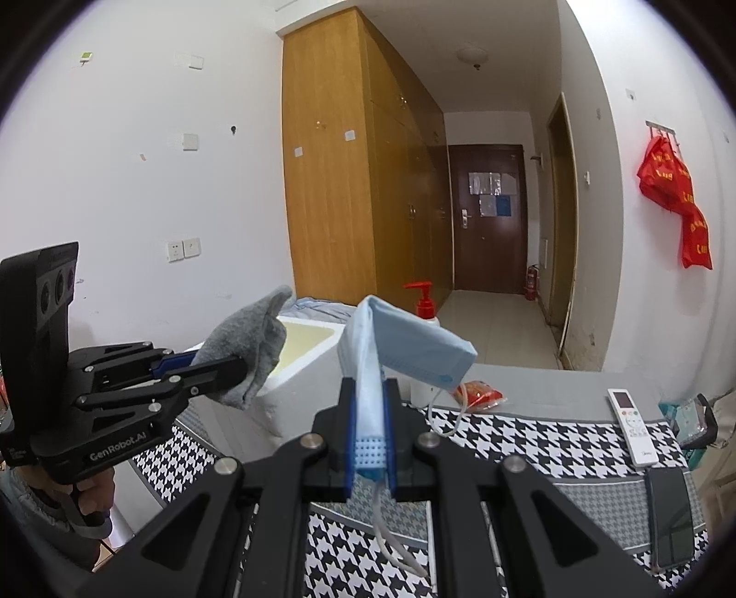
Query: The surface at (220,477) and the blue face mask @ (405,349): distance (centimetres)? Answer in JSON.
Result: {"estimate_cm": 11.5}
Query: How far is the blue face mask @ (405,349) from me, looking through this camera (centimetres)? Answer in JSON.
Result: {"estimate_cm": 15.4}
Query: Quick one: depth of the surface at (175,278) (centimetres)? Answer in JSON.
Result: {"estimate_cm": 104.4}
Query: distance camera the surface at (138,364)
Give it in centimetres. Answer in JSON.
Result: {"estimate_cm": 13.8}
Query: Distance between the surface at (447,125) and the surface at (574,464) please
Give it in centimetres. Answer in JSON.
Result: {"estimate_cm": 410.6}
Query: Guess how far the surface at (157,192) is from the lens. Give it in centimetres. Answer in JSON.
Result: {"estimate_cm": 88.6}
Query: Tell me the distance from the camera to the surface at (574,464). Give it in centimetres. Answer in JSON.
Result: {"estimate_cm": 25.8}
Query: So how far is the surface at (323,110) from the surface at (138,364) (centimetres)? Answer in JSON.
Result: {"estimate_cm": 170.7}
